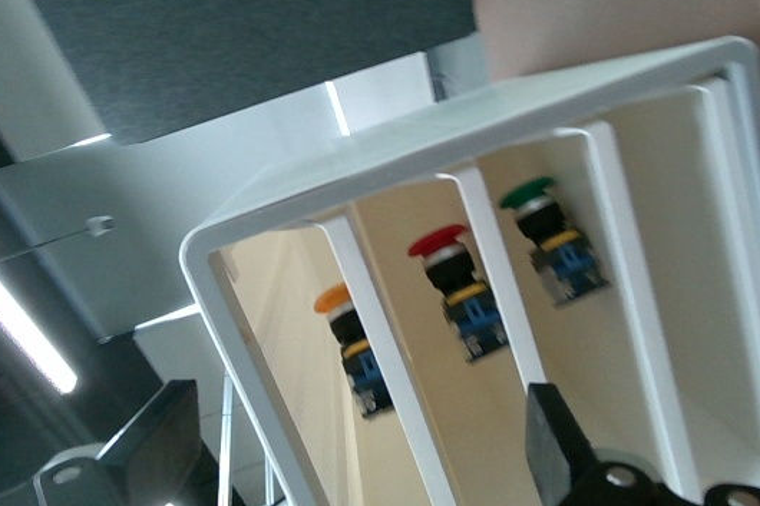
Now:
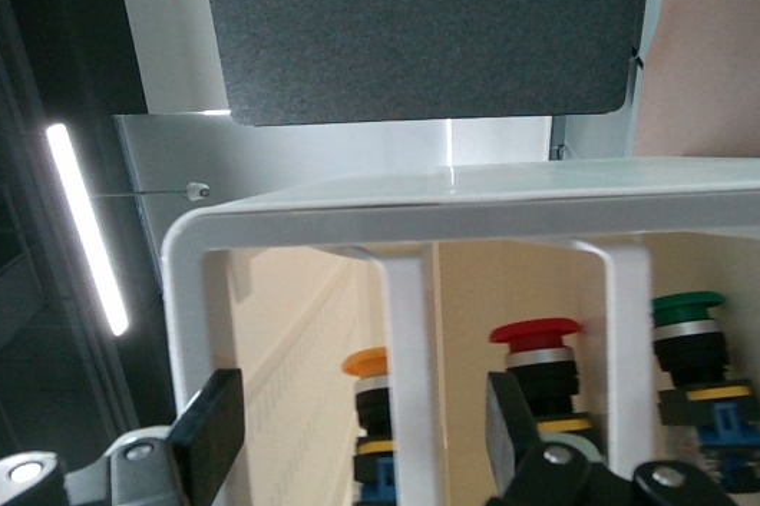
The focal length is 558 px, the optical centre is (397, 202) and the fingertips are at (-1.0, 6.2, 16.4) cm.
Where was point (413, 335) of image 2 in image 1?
[358, 267]
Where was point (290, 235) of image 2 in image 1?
[256, 227]
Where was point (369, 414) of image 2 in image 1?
[343, 332]
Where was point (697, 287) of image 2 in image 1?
[532, 175]
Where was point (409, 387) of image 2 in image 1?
[366, 303]
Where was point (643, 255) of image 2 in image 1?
[477, 172]
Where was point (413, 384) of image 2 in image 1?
[368, 300]
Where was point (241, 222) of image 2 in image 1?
[224, 228]
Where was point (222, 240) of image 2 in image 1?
[215, 243]
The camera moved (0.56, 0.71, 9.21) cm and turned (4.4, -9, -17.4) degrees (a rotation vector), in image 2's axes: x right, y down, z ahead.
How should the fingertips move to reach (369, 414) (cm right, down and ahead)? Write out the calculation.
Match in image 1: (343, 332)
Lens distortion: small
Without the rotation = (343, 332) rotated by (-4.4, 9, 17.4) degrees = (386, 367)
Disparity in y = 367 - 414 = -47 px
Pixels from centre = 367 - 202 = 165 px
Depth = (focal length * move down - pixels from centre * move ahead) / disparity = (558 * 0.71 - 165 * 9.21) / (-47) = (396.18 - 1519.65) / (-47) = -1123.47 / (-47) = 23.9 cm
Right of the camera = (x - centre x) * depth / focal length = (369 - 397) * 23.9 / 558 = -1.2 cm
Down from the camera = (y - centre y) * depth / focal length = (414 - 202) * 23.9 / 558 = 9.1 cm
From the fingertips = (right, down, depth) - fingertips = (-1.2, 9.1, 23.9) - (-1.0, 6.2, 16.4) = (-0.2, 2.9, 7.5) cm
Between the fingers? no
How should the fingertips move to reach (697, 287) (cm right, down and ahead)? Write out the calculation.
Match in image 1: (532, 175)
Lens distortion: small
Without the rotation = (532, 175) rotated by (-4.4, 9, 17.4) degrees = (624, 275)
Disparity in x = 624 - 697 = -73 px
Pixels from centre = 624 - 397 = 227 px
Depth = (focal length * move right - pixels from centre * move ahead) / disparity = (558 * 0.56 - 227 * 9.21) / (-73) = (312.48 - 2090.67) / (-73) = -1778.19 / (-73) = 24.4 cm
Right of the camera ≈ 13.3 cm
Down from the camera ≈ 3.8 cm
From the fingertips = (right, down, depth) - fingertips = (13.3, 3.8, 24.4) - (-1.0, 6.2, 16.4) = (14.3, -2.4, 8.0) cm
Between the fingers? no
